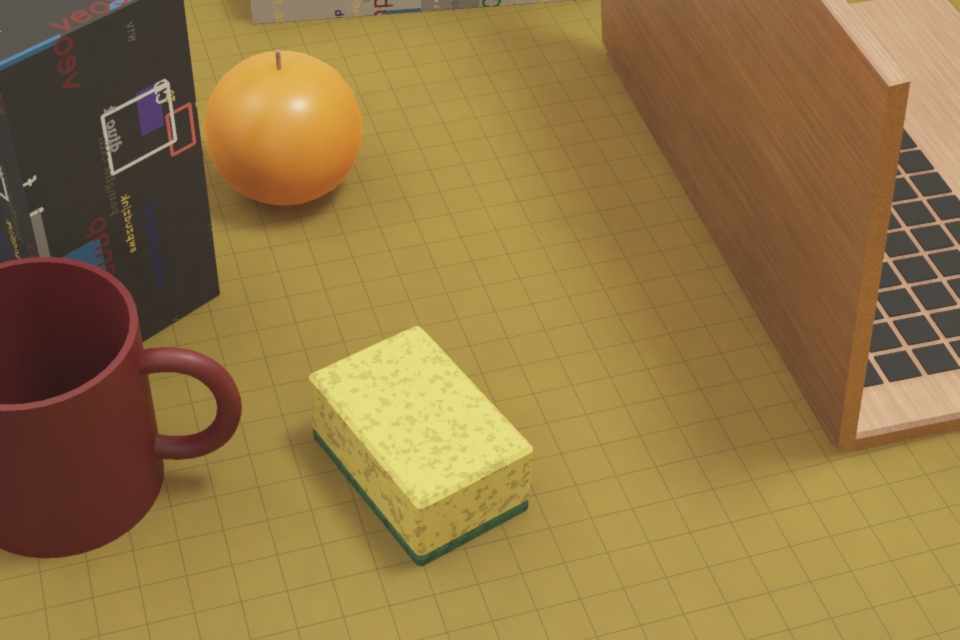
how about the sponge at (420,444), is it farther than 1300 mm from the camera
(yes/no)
no

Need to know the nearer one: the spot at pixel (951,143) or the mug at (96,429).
The mug at (96,429) is in front.

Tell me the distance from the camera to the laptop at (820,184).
I'd estimate 605 mm.

